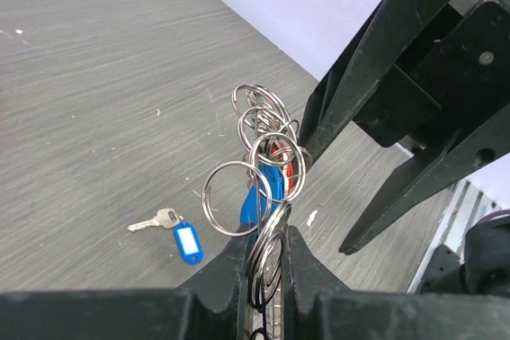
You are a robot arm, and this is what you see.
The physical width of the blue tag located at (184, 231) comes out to 22 millimeters.
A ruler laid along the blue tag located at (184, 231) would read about 47 millimeters.
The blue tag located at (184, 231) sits 379 millimeters from the camera.
